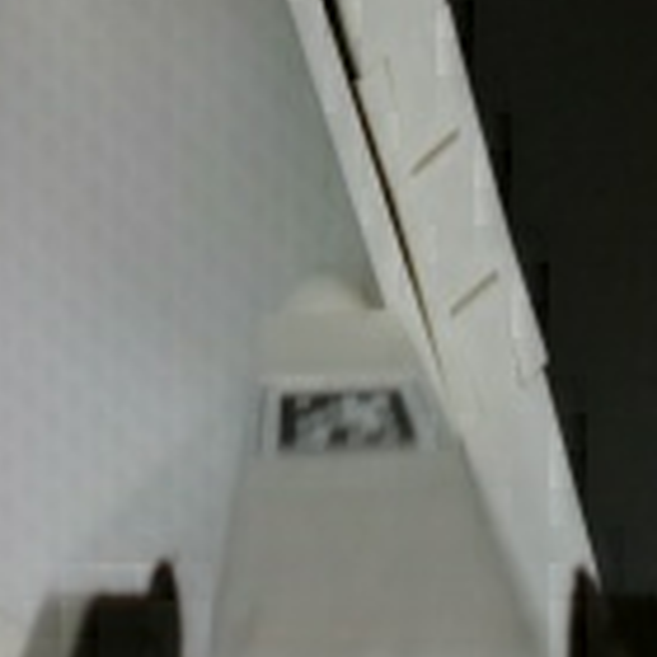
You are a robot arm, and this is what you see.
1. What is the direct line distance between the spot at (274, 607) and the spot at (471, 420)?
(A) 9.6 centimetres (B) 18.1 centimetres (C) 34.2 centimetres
(A) 9.6 centimetres
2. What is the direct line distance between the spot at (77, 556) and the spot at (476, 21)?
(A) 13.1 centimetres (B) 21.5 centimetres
(A) 13.1 centimetres
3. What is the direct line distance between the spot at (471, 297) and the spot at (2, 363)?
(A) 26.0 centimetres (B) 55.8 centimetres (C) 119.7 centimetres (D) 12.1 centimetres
(D) 12.1 centimetres
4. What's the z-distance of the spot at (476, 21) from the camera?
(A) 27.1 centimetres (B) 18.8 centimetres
(B) 18.8 centimetres
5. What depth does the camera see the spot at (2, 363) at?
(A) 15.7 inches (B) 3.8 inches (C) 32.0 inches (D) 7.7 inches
(D) 7.7 inches
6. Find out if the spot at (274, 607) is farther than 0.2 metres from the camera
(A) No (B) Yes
(A) No
